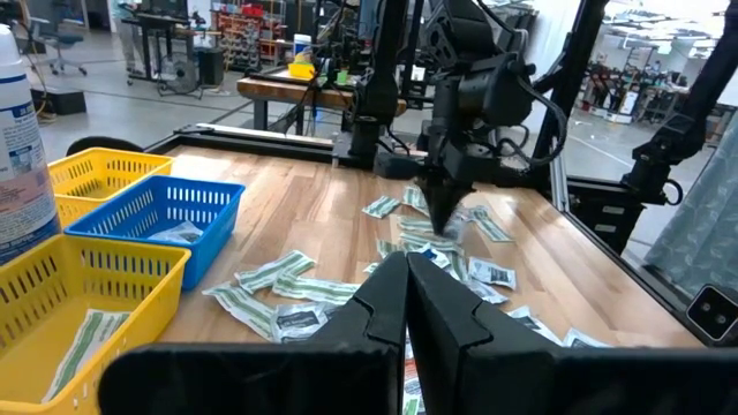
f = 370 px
how about the pale green-and-white strip packet at [255, 280], up or down from the gripper's centerline in the gripper cam? Answer: Looks like down.
How far does the pale green-and-white strip packet at [255, 280] sit to either side of the jaws? [inches] Answer: Around 5.1 inches left.
distance camera the blue bin at [167, 201]
[inches] Answer: It's roughly 17.8 inches from the lens.
By how much should the gripper move forward to bring its tips level with the pale green-and-white strip packet at [255, 280]? [inches] Answer: I'd say 9.2 inches.
how far from the yellow bin at [77, 274] are the gripper tips right now
[inches] Answer: That's about 13.2 inches.
